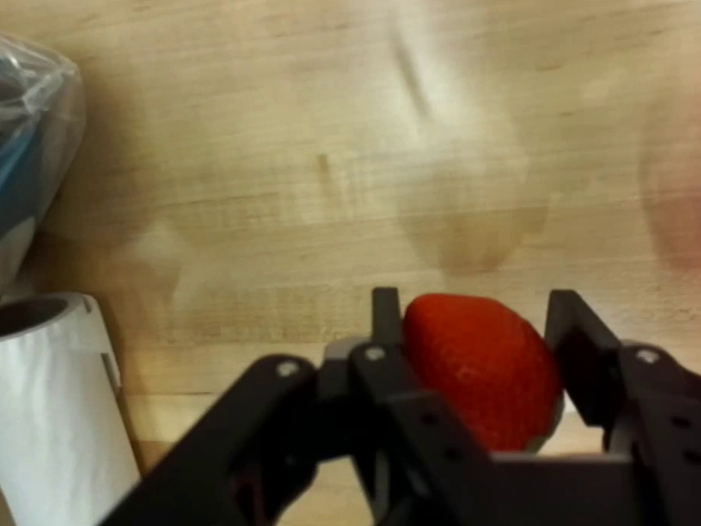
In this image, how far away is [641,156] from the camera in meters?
0.184

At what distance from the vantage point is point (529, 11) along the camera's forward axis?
0.180 metres

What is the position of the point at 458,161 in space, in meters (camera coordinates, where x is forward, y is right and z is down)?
(0.202, 0.039, -0.037)

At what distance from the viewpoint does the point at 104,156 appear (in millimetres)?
243

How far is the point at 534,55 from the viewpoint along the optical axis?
7.22 inches

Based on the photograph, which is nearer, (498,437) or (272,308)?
(498,437)

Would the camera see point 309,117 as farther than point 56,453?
No

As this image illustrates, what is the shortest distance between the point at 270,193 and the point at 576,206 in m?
0.117

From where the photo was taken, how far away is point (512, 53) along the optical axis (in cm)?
18.5

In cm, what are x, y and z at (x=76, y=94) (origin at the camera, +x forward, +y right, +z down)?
(20.8, -9.9, -6.1)

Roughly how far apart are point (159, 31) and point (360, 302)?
0.130 meters

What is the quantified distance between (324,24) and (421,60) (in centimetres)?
3.7

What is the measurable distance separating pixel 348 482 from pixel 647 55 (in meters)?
0.216

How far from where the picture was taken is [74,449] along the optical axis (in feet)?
0.842

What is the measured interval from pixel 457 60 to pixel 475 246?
0.067 m

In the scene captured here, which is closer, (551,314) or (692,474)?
(692,474)

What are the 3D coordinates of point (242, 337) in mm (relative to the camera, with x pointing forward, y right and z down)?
(256, -48, 34)

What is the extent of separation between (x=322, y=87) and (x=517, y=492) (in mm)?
166

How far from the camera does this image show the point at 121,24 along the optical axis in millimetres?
221

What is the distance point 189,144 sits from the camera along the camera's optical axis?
0.756ft

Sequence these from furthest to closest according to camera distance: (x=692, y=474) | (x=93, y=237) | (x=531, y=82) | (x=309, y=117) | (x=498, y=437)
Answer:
(x=93, y=237) > (x=309, y=117) > (x=531, y=82) > (x=498, y=437) > (x=692, y=474)

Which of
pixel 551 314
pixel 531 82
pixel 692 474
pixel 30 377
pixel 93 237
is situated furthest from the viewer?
pixel 93 237

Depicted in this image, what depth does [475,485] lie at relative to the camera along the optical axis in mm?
77
